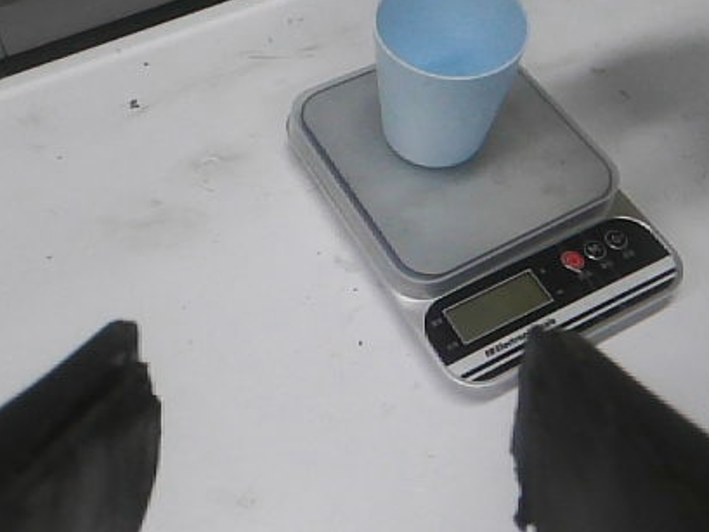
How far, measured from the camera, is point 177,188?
0.492 m

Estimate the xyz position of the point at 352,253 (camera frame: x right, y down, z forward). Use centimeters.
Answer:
(-0.1, -0.7, 47.0)

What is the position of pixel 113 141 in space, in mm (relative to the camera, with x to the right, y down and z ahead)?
(-146, -75, 508)

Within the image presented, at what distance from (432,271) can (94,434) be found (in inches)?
13.21

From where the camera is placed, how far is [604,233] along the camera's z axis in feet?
1.498

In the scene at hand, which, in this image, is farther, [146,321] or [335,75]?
[335,75]

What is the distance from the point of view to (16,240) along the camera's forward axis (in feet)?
1.539

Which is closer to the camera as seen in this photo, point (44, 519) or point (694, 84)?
point (44, 519)

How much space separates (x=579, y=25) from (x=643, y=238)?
19.3 centimetres

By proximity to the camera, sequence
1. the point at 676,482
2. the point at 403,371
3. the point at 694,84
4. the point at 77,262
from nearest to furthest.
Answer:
the point at 676,482 < the point at 403,371 < the point at 77,262 < the point at 694,84

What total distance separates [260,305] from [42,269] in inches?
4.74

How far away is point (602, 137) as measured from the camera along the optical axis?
52.2 cm

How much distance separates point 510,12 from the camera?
0.407 metres

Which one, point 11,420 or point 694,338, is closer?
point 11,420

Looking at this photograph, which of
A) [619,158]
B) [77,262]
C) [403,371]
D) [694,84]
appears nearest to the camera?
[403,371]

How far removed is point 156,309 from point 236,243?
57 millimetres

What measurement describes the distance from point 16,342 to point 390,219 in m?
0.200

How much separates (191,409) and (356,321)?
0.094m

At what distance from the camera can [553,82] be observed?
1.792ft

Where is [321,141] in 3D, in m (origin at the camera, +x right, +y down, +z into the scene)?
(-0.018, -0.069, 0.465)

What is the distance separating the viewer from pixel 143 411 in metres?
0.111

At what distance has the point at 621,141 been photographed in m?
0.520

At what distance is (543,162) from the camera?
1.518 ft
